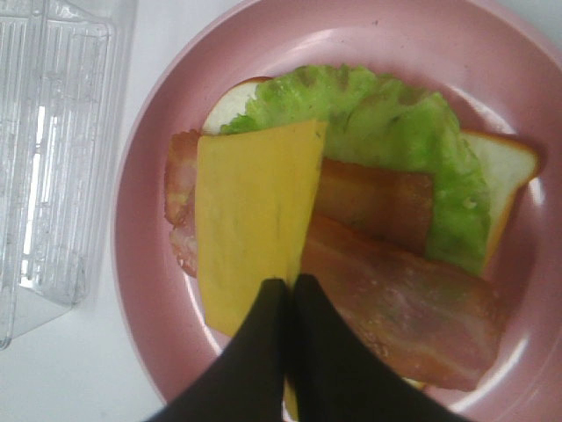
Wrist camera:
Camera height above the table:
7.4 inches
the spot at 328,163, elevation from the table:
1.2 inches
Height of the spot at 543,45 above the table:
1.3 inches
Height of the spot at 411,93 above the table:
1.1 inches
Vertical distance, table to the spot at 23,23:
0.0 inches
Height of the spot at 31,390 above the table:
0.0 inches
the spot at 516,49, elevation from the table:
1.0 inches
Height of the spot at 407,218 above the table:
1.3 inches
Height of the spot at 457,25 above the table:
0.8 inches
